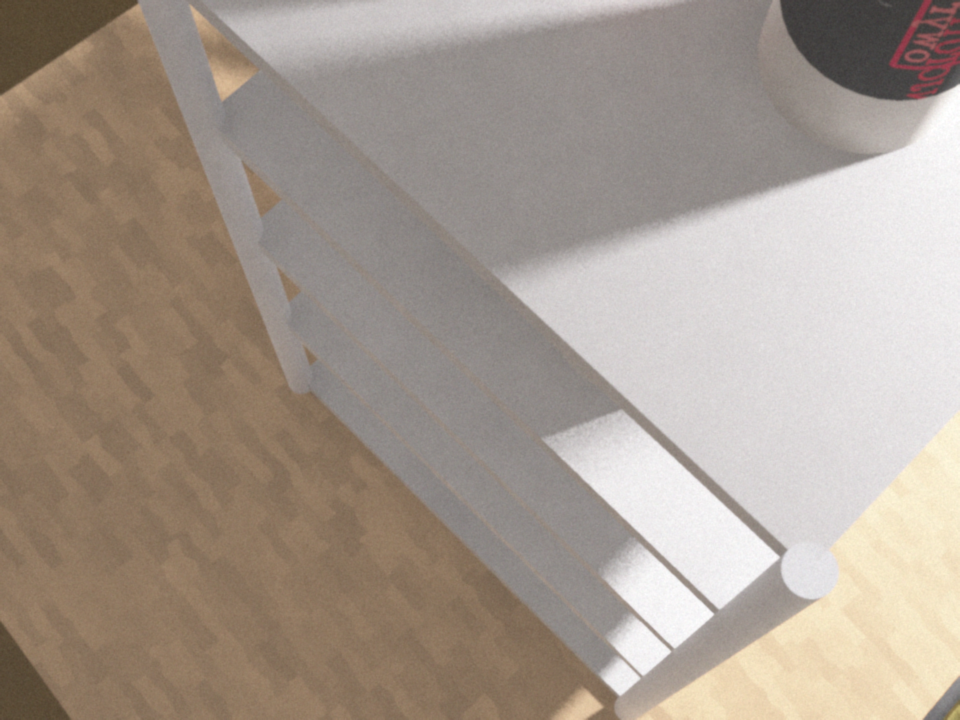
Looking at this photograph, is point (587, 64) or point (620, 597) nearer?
point (587, 64)

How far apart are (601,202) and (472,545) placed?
21.37 inches

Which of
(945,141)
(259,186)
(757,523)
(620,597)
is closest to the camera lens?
(757,523)

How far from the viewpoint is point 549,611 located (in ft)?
3.303

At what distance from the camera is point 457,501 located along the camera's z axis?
40.58 inches

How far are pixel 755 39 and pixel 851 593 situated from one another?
0.592 metres

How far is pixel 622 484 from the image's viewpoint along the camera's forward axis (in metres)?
0.620

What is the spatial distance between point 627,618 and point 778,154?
421 millimetres

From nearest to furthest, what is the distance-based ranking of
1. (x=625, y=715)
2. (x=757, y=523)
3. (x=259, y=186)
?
1. (x=757, y=523)
2. (x=625, y=715)
3. (x=259, y=186)

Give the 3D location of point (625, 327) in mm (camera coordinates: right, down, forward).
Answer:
(51, -11, 499)

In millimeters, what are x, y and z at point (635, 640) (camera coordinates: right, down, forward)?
(94, 170, 867)

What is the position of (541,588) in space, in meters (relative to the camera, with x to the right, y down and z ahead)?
(0.043, 0.161, 1.012)

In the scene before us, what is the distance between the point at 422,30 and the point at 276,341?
451mm

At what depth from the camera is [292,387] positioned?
105.9 cm

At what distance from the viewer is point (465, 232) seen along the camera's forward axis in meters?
0.510

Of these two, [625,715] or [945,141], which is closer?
[945,141]

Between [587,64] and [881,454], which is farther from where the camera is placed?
[587,64]

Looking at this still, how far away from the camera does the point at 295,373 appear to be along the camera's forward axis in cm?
102.2

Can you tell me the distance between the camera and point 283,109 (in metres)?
0.675

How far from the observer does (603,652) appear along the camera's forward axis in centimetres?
99.8

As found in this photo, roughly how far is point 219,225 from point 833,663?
22.13 inches

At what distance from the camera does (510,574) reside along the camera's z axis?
39.95 inches

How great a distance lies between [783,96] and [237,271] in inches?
25.76
